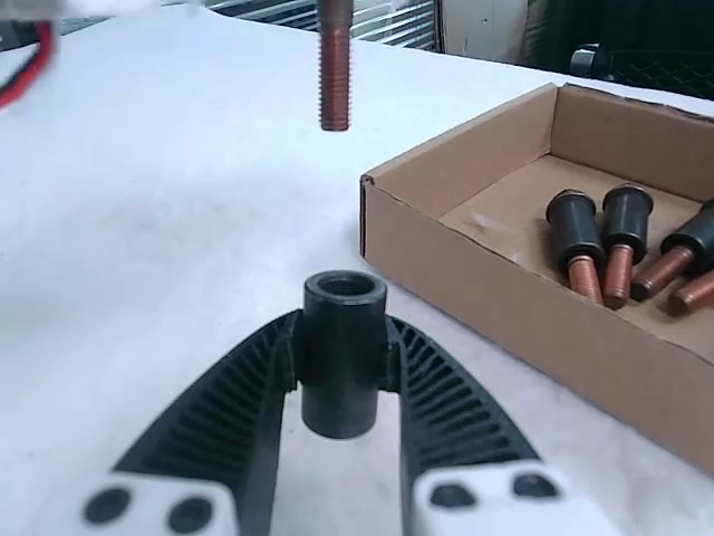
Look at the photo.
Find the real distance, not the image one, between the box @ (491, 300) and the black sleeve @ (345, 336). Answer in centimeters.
8.0 cm
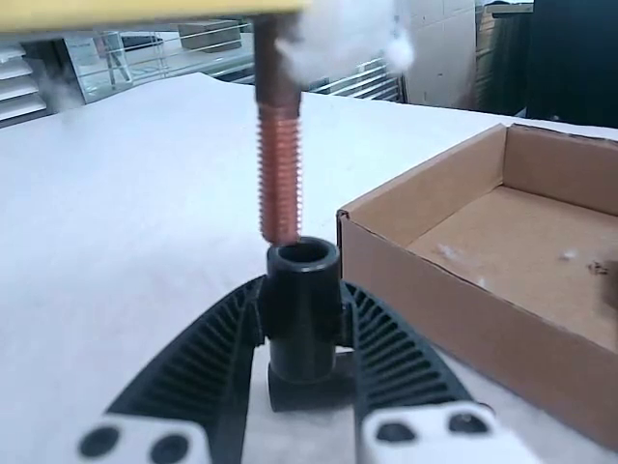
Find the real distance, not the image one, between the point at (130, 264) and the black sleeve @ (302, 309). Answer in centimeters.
17.5 cm
